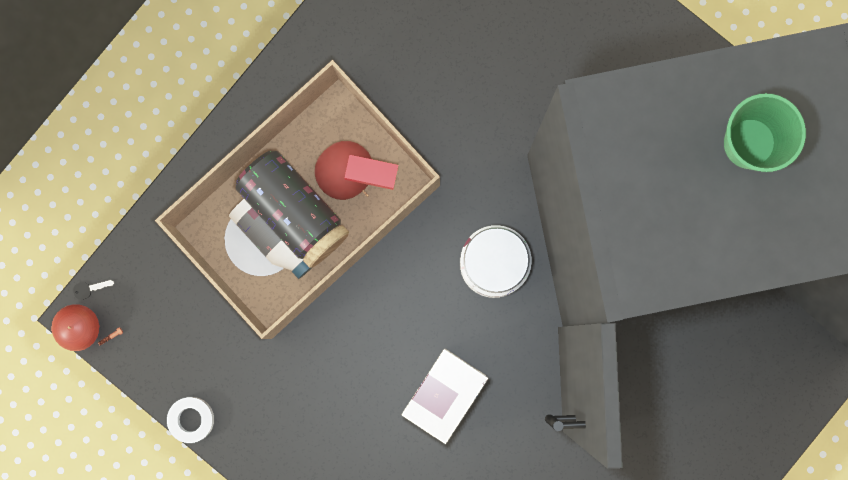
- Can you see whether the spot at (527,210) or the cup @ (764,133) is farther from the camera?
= spot at (527,210)
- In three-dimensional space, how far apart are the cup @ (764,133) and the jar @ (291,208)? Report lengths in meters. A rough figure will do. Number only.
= 0.7
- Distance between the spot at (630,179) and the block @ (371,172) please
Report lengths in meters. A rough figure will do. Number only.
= 0.6
